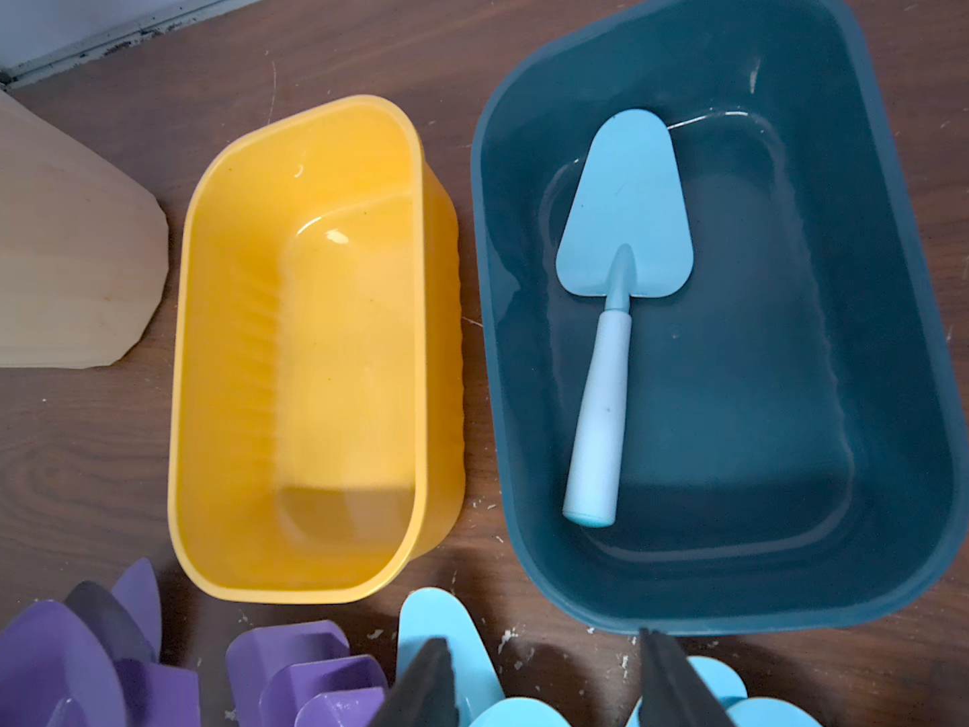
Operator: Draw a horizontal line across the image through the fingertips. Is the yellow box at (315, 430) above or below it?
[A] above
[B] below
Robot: A
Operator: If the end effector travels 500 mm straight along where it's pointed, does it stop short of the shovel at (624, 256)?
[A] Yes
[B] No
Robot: B
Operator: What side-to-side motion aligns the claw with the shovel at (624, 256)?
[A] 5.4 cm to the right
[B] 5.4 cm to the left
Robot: A
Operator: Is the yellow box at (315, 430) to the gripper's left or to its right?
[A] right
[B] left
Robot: B
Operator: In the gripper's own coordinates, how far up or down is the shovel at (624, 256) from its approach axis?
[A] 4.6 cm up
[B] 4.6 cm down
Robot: A
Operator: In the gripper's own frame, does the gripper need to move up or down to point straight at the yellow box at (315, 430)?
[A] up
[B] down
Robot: B
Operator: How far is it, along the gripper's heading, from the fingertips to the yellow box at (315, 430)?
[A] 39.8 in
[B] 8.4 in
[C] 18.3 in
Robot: B
